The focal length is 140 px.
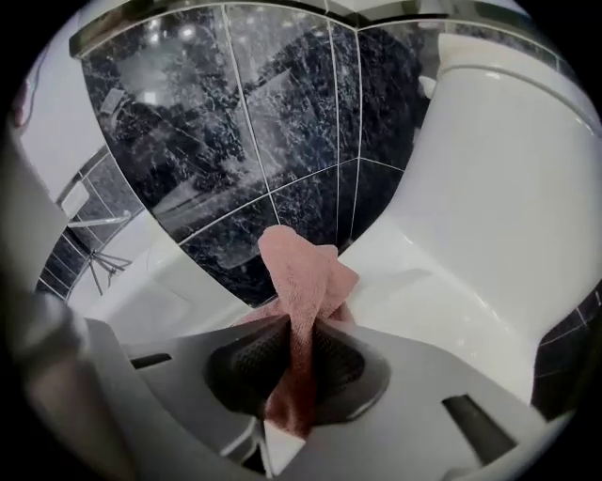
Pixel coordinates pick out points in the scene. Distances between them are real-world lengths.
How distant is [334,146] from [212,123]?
29.8cm

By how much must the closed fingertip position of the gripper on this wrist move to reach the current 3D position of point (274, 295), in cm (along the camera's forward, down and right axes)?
(46.7, 16.4, -11.2)

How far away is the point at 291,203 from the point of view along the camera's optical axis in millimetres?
365

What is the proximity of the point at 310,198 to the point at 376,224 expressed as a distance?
212 mm

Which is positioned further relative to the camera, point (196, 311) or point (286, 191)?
point (196, 311)

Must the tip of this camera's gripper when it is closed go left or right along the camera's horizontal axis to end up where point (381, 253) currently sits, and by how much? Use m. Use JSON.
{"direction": "right", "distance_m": 0.130}

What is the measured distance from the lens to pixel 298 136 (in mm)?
267

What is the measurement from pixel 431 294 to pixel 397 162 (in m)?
0.364

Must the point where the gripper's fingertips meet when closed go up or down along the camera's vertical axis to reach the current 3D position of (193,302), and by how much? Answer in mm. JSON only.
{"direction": "down", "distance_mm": 128}

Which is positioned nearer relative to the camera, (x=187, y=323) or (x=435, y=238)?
(x=435, y=238)

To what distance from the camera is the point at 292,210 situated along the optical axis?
1.254 feet

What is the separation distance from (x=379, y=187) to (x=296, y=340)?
0.499m

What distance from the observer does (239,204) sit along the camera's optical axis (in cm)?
28.1

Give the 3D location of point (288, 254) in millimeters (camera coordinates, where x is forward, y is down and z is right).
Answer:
(118, 8, -12)

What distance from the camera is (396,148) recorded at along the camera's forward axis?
11.95 inches

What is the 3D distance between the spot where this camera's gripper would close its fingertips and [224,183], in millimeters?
256

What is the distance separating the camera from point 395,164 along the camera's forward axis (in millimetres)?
335

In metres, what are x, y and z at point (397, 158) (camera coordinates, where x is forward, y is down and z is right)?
(0.318, -0.241, 0.266)

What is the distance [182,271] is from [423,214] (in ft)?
1.700

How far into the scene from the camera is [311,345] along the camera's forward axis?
0.286ft

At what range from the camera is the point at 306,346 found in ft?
0.285

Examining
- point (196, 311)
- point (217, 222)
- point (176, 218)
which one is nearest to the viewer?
point (176, 218)

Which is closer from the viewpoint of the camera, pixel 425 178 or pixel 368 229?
pixel 425 178

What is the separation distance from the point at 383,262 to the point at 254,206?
0.279 meters

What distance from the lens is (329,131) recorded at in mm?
298

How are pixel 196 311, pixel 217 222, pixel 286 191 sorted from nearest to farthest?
pixel 217 222 → pixel 286 191 → pixel 196 311

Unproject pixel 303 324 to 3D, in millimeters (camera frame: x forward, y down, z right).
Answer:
(90, 56, 1)
